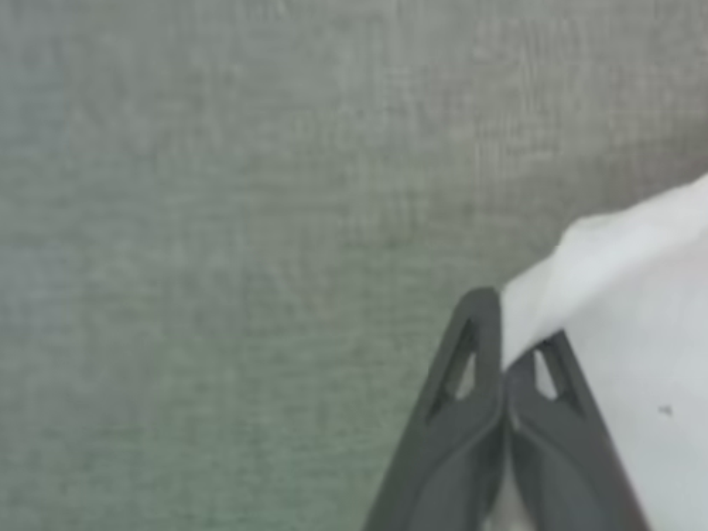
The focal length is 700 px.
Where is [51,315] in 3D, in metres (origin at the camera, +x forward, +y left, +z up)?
(0.147, 0.055, -0.009)

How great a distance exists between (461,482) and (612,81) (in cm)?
9.6

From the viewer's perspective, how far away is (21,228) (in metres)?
0.149

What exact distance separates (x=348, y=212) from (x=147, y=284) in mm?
40

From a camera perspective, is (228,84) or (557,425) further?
(228,84)

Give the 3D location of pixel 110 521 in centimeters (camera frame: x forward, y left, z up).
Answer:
(14.4, 4.3, -4.7)

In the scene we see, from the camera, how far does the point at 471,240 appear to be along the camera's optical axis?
0.137 meters

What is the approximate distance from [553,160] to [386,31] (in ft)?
0.143

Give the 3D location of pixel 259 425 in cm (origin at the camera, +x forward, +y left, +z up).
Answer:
(14.1, 1.7, -3.0)

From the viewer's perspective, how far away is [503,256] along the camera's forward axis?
0.136m

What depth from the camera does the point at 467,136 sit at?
0.452ft

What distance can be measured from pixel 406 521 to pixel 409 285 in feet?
0.244

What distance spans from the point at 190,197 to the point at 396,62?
48mm

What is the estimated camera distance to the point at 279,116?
143mm

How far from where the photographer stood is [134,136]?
14.7 cm

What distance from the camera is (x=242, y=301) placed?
0.142 m

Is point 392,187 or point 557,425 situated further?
point 392,187

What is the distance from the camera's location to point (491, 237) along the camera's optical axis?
0.447 ft

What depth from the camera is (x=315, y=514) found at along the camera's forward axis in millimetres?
140
